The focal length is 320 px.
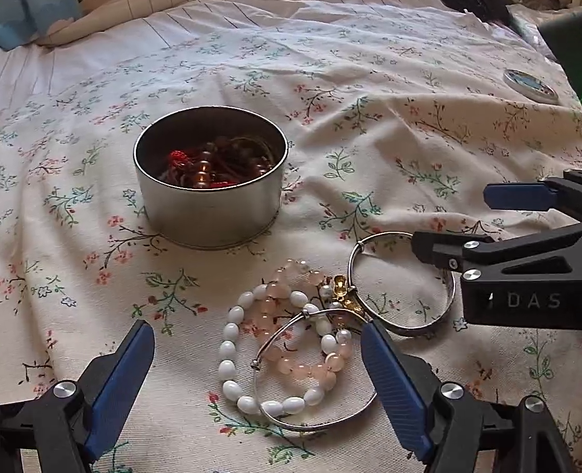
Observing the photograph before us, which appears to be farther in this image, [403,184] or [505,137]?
[505,137]

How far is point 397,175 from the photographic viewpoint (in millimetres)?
231

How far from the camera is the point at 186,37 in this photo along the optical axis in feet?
1.600

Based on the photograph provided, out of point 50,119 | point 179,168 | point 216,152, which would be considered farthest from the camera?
point 50,119

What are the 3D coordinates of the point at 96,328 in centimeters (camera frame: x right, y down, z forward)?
(-10.4, 5.0, 14.5)

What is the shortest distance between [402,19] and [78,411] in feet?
2.523

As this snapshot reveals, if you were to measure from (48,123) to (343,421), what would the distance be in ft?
1.455

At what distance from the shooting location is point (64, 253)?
6.92 inches

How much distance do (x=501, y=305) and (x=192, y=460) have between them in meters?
0.130

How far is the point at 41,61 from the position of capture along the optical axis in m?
0.483

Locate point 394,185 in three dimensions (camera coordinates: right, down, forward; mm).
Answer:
(76, -37, 225)

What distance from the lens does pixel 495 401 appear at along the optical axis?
11.2cm

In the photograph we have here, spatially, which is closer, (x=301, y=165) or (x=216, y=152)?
(x=216, y=152)

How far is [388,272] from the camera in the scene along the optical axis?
0.581ft

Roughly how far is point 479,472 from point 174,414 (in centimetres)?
13.8

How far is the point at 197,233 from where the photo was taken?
0.609 ft

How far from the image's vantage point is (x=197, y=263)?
0.185m

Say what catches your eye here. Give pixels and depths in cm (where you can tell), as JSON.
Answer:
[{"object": "wider silver bangle", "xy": [448, 303]}, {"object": "white bead bracelet", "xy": [232, 355]}, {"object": "pink bead bracelet", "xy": [300, 277]}, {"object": "thin silver bangle", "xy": [310, 418]}, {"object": "round metal tin", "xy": [211, 178], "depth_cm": 21.3}]
